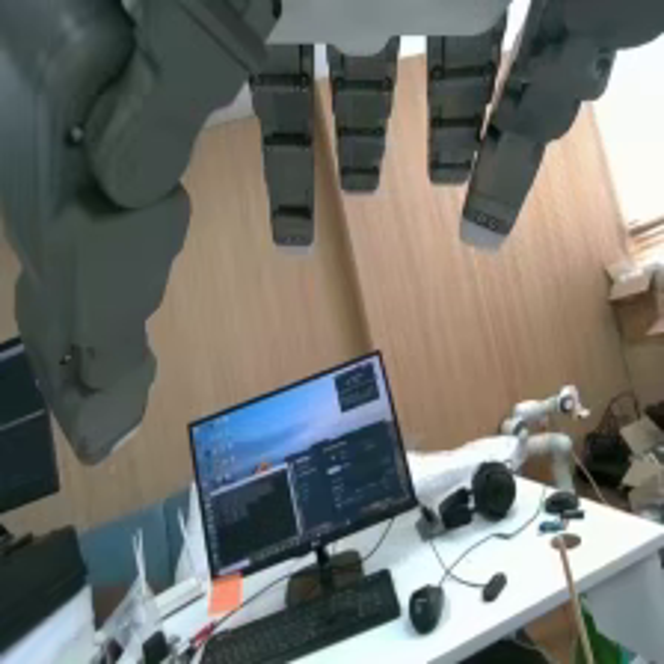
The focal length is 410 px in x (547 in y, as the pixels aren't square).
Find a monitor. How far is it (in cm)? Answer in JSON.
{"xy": [297, 469], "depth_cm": 105.6}
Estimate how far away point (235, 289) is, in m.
2.819
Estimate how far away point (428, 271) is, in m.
2.776
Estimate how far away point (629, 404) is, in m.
3.006
